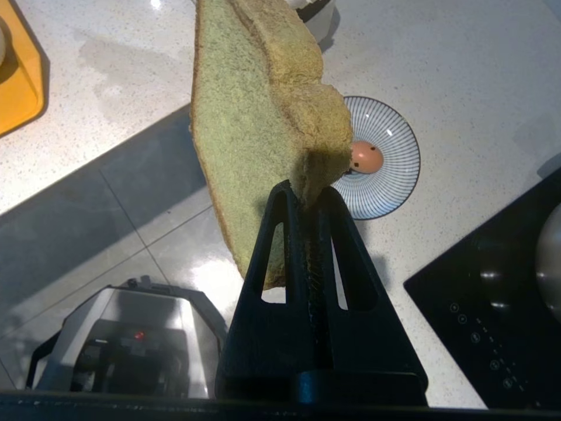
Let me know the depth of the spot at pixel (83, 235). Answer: Approximately 130.9 centimeters
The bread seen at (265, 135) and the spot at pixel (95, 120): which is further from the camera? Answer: The spot at pixel (95, 120)
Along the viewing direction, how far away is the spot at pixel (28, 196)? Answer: Approximately 51.7 centimeters
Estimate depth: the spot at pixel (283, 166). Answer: Approximately 12.3 centimeters
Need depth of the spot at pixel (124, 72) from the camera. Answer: Approximately 55.9 centimeters
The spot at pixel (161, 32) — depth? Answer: Approximately 57.5 centimeters
